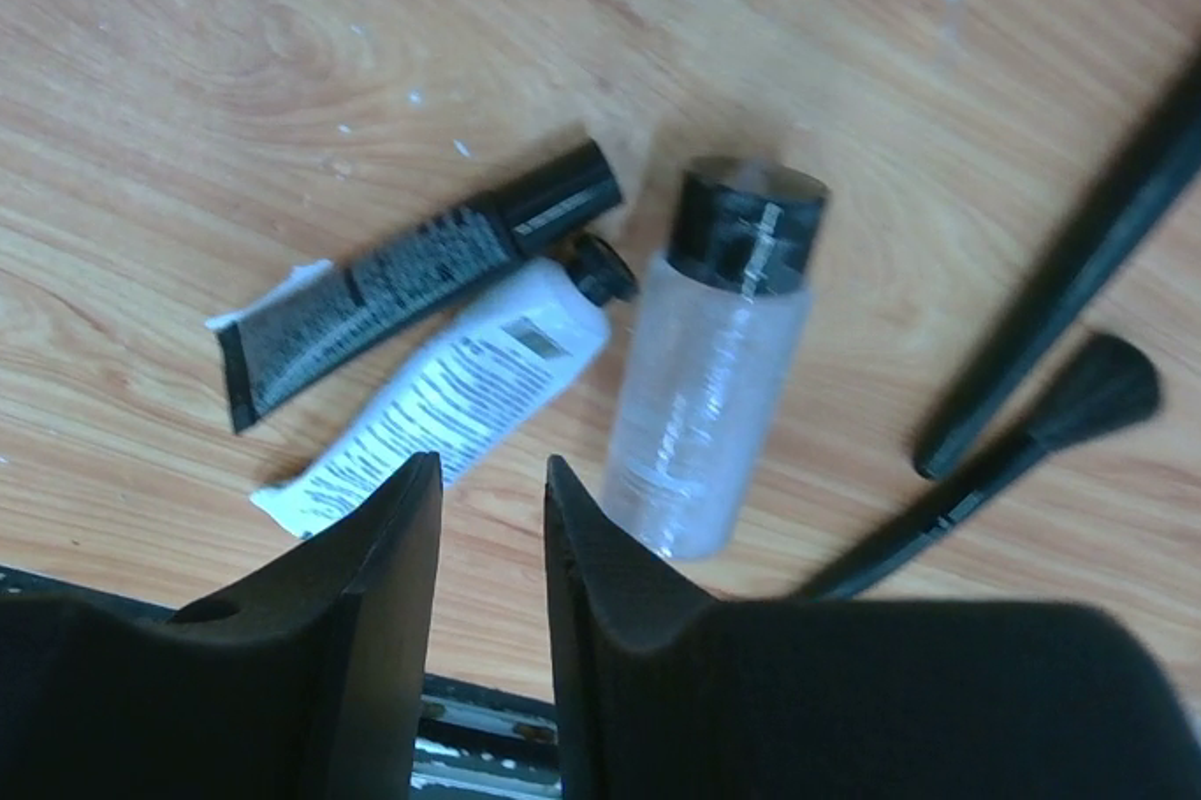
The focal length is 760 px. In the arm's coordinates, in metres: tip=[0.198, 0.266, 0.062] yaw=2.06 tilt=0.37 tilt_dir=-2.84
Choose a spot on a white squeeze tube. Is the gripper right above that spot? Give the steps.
White squeeze tube: at (516, 347)
Where the gripper would land: (481, 394)
Error right in the picture ≈ 0.008 m
Error up in the picture ≈ 0.011 m
Picture right, in the arm's axes = (cos(yaw), sin(yaw)) = (cos(2.06), sin(2.06)) = (-0.470, 0.883)
Picture up, in the arm's axes = (-sin(yaw), cos(yaw)) = (-0.883, -0.470)
Move = error right × picture right + error up × picture up = 0.008 × (-0.470, 0.883) + 0.011 × (-0.883, -0.470) = (-0.013, 0.002) m
Target = tip + move = (0.198, 0.266) + (-0.013, 0.002) = (0.185, 0.268) m
Length of the move = √((-0.013)² + 0.002²) = 0.013 m
Lined up (within 0.02 m)? 0.013 < 0.02, so yes
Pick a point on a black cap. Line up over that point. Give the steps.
Black cap: at (749, 215)
Where the gripper would land: (481, 394)
Error right in the picture ≈ 0.052 m
Error up in the picture ≈ 0.046 m
Picture right, in the arm's axes = (cos(yaw), sin(yaw)) = (cos(2.06), sin(2.06)) = (-0.470, 0.883)
Picture up, in the arm's axes = (-sin(yaw), cos(yaw)) = (-0.883, -0.470)
Move = error right × picture right + error up × picture up = 0.052 × (-0.470, 0.883) + 0.046 × (-0.883, -0.470) = (-0.065, 0.024) m
Target = tip + move = (0.198, 0.266) + (-0.065, 0.024) = (0.133, 0.290) m
Length of the move = √((-0.065)² + 0.024²) = 0.069 m
Already lined up (within 0.02 m)? 0.069 ≥ 0.02, so no
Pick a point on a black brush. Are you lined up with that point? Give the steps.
Black brush: at (1101, 396)
Where the gripper would land: (481, 394)
Error right in the picture ≈ 0.166 m
Error up in the picture ≈ -0.012 m
Picture right, in the arm's axes = (cos(yaw), sin(yaw)) = (cos(2.06), sin(2.06)) = (-0.470, 0.883)
Picture up, in the arm's axes = (-sin(yaw), cos(yaw)) = (-0.883, -0.470)
Move = error right × picture right + error up × picture up = 0.166 × (-0.470, 0.883) + (-0.012) × (-0.883, -0.470) = (-0.067, 0.152) m
Target = tip + move = (0.198, 0.266) + (-0.067, 0.152) = (0.131, 0.418) m
Length of the move = √((-0.067)² + 0.152²) = 0.166 m
Lined up (within 0.02 m)? 0.166 ≥ 0.02, so no
